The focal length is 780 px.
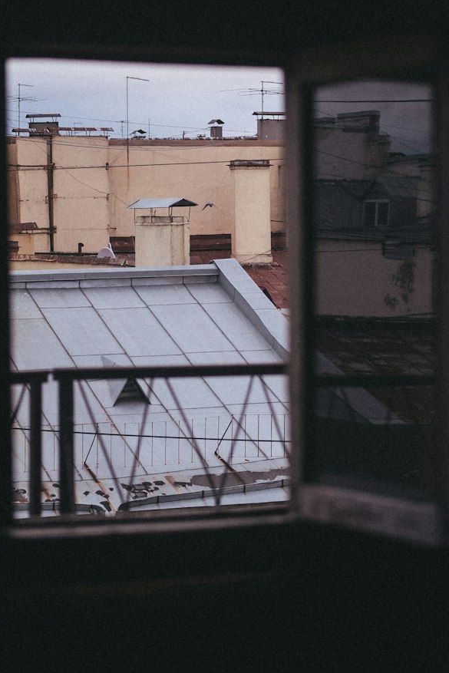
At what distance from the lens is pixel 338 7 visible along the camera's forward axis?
2870 millimetres

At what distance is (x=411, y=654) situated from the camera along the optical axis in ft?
9.53

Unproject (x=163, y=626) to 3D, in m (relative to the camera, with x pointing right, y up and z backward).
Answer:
(-0.22, -1.03, -2.96)

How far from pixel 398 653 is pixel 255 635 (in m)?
0.52

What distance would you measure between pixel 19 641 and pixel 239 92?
14.0m

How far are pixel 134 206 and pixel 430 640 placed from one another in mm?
8020

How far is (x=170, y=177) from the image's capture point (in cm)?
1772

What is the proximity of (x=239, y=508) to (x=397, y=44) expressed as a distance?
1894mm

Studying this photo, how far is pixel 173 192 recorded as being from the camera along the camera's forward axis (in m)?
17.9

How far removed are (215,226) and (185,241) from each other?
21.6 ft

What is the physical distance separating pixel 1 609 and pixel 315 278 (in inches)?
61.4

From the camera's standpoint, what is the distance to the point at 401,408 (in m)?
6.01

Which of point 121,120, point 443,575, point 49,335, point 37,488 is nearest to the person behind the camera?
point 443,575

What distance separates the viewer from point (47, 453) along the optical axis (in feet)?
17.4

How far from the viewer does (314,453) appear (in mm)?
2841

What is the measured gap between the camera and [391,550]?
2.56 meters

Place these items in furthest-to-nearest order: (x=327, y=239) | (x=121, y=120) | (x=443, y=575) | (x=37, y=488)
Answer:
(x=121, y=120), (x=327, y=239), (x=37, y=488), (x=443, y=575)

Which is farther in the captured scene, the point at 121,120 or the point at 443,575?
the point at 121,120

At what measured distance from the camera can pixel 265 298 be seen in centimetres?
721

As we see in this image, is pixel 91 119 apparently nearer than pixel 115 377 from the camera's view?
No

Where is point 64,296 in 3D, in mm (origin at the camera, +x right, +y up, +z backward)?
(-1436, 367, -7066)

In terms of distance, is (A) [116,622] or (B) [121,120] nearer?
(A) [116,622]

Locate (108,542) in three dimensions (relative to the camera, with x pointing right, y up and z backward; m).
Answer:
(-0.41, -0.72, -2.90)
